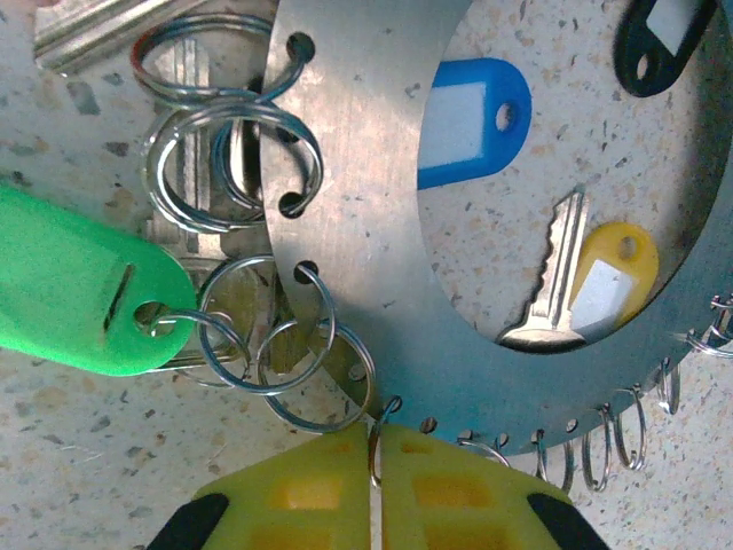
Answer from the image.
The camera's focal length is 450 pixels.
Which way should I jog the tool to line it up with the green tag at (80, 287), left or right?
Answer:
left
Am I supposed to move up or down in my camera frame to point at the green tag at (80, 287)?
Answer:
up
